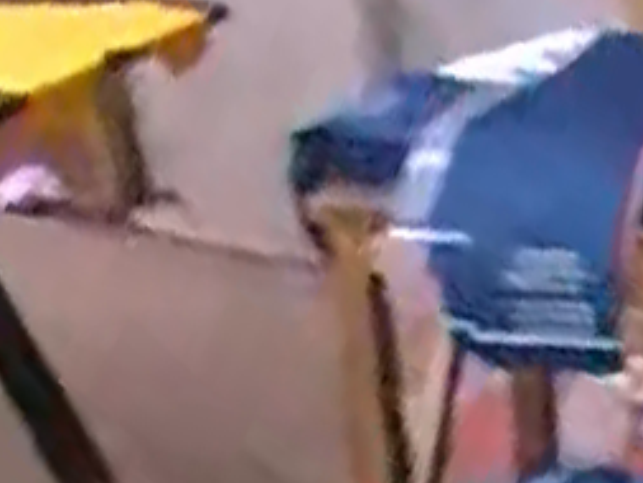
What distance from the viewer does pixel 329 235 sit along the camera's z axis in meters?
1.181

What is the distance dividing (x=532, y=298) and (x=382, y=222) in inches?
4.73

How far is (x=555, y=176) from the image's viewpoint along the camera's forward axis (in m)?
1.235

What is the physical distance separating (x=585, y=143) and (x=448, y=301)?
0.648 ft

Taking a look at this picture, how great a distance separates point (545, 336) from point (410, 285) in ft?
0.417

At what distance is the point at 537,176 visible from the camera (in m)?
1.255

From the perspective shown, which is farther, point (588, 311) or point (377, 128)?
point (377, 128)

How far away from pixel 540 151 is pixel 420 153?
3.87 inches

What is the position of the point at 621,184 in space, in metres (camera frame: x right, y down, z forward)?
(0.204, -0.039, 1.144)

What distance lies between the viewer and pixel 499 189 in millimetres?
1295

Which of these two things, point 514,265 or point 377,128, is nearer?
point 514,265

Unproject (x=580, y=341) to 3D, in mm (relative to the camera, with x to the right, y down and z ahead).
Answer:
(156, 60, 1008)

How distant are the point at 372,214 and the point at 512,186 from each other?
0.198 m

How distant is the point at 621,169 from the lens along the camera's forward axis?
1.164 meters

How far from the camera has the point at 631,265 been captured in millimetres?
1129

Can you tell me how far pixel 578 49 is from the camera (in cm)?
125.4

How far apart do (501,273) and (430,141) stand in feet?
0.459

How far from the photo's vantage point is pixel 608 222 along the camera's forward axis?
113.7cm

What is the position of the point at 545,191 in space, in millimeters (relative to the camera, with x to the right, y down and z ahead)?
(165, -36, 1238)

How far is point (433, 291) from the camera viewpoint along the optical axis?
110.9cm
